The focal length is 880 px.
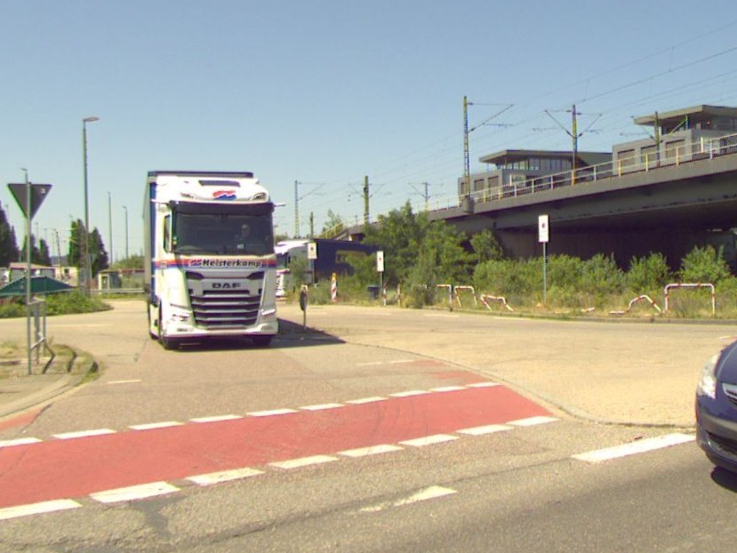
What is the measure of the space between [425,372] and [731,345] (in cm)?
734

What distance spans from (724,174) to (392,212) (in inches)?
747

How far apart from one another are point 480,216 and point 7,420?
66.4 metres

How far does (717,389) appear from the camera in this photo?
603cm

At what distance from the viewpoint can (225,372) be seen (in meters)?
14.0

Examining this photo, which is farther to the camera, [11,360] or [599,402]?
[11,360]

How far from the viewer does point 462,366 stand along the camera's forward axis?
47.3ft

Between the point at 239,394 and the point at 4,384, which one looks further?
the point at 4,384

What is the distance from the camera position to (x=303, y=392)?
37.1 ft

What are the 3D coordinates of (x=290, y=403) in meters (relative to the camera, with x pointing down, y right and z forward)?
(1.39, -0.89, 10.14)

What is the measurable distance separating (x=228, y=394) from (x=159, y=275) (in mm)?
11555

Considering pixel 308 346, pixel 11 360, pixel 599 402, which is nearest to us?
pixel 599 402

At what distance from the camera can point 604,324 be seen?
26.0 metres

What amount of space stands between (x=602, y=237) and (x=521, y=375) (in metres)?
64.5

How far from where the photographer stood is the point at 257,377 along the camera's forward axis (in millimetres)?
12876

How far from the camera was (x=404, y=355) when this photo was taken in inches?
658

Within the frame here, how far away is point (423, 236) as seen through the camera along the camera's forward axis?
55570mm

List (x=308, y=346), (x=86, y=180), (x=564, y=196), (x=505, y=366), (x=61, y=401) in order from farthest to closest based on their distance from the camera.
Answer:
(x=564, y=196) → (x=86, y=180) → (x=308, y=346) → (x=505, y=366) → (x=61, y=401)

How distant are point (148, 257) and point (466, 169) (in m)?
50.2

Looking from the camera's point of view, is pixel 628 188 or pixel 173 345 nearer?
pixel 173 345

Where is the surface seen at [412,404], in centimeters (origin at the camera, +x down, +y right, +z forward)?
(138, 50, 993)

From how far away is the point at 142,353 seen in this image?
60.9 ft

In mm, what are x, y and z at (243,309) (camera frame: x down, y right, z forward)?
(697, -2705, 19261)
